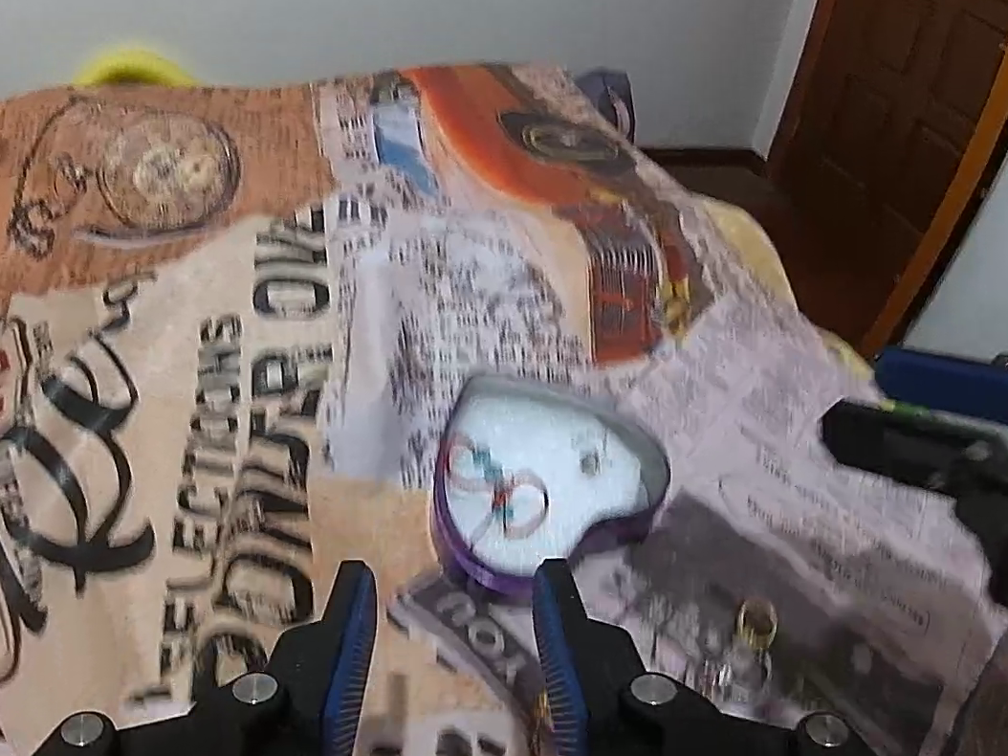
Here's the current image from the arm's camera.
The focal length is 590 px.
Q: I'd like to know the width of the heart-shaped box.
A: 94 millimetres
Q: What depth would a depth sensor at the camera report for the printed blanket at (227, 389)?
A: 273 millimetres
